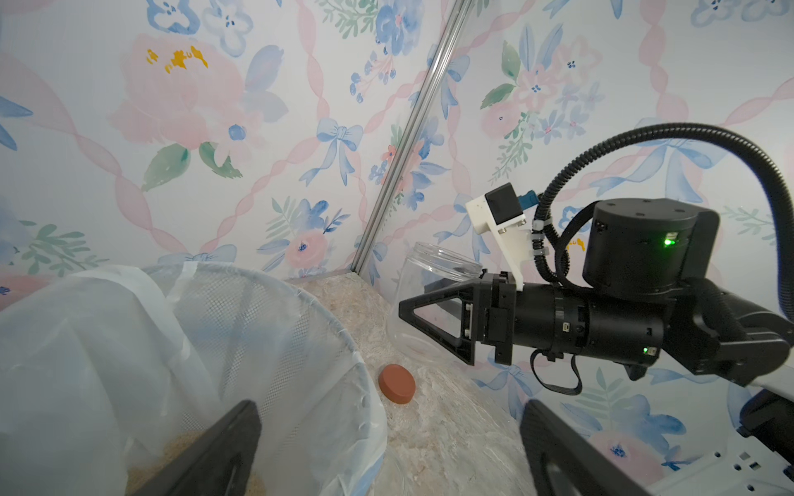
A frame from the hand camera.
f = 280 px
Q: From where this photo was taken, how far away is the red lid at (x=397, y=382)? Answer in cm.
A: 59.0
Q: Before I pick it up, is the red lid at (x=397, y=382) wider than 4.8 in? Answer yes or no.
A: No
